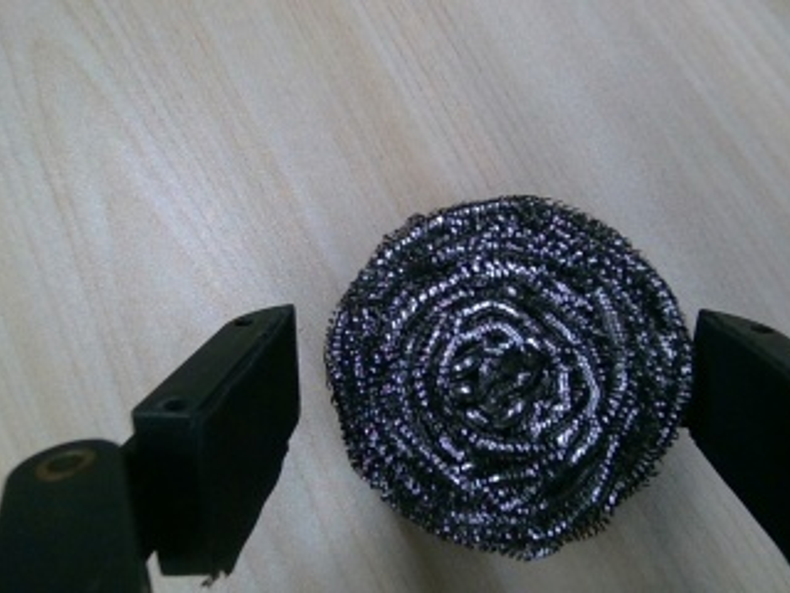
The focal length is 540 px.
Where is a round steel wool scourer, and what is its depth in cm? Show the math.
Position in the image: (509, 364)
Edge pixels: (365, 265), (648, 477)
Size in pixels = √((648 − 365)² + (477 − 265)²) = 354 px
Real size ≈ 5.9 cm
Distance from the camera = focal length × real size / size in pixels = 540 × 5.9 / 354 = 9.0 cm
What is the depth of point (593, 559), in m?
0.115
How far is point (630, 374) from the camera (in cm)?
8.5
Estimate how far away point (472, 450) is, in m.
0.084
